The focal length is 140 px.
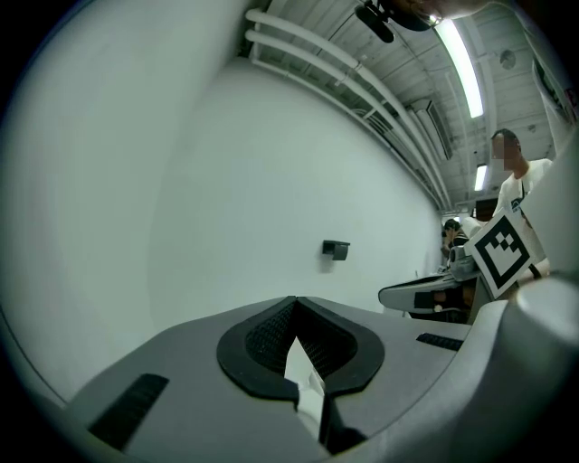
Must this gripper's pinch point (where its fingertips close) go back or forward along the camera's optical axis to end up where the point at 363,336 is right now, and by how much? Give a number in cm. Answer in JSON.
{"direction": "back", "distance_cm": 5.6}

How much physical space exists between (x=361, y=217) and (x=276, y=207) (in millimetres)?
794

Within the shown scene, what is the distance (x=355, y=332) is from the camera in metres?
0.059

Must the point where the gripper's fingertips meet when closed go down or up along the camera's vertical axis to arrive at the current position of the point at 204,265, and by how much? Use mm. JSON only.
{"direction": "down", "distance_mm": 125}

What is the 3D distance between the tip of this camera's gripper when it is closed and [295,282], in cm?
77.8

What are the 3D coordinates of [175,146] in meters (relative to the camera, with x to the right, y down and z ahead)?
(-0.642, -0.460, 0.547)

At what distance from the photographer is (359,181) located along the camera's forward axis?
117.7 centimetres

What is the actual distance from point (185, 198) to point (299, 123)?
96.5cm

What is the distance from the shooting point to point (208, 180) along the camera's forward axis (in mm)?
636

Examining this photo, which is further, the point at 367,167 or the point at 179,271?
the point at 367,167

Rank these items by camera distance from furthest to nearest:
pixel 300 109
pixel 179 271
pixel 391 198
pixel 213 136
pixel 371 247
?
pixel 391 198
pixel 371 247
pixel 300 109
pixel 213 136
pixel 179 271

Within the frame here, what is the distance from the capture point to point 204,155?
2.047 feet

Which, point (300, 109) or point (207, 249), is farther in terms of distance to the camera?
point (300, 109)

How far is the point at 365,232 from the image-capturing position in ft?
3.851

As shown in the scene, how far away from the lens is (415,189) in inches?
78.58

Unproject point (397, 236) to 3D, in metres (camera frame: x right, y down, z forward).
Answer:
(1.327, 0.079, 1.485)

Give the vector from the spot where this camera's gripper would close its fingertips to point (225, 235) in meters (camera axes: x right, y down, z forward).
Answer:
(-0.355, -0.026, 0.559)

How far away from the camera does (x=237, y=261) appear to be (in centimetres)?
69.0

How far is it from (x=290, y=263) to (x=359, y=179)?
1.005 m

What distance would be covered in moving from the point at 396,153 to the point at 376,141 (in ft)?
1.297

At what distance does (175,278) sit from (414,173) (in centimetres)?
332.2

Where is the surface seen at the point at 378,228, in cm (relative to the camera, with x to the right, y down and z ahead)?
(88.5, -2.0, 127.6)

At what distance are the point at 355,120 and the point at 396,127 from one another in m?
0.497

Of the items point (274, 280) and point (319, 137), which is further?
point (319, 137)

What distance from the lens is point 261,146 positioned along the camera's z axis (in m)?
0.771

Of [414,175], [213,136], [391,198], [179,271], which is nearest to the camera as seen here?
[179,271]

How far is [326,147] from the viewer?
1.011 meters
